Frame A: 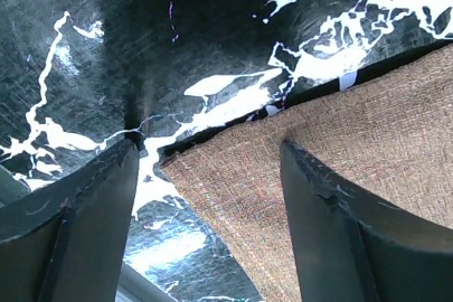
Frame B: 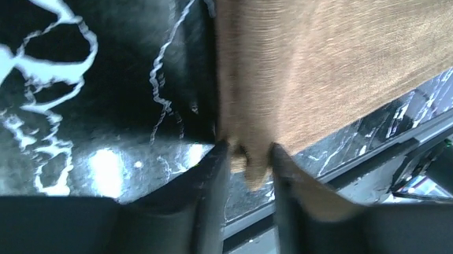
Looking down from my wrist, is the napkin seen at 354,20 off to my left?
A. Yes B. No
B. No

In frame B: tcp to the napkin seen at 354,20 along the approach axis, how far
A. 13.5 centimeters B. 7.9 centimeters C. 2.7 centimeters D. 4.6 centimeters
D. 4.6 centimeters

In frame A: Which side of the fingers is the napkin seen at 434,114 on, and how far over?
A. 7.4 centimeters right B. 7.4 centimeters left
A. 7.4 centimeters right

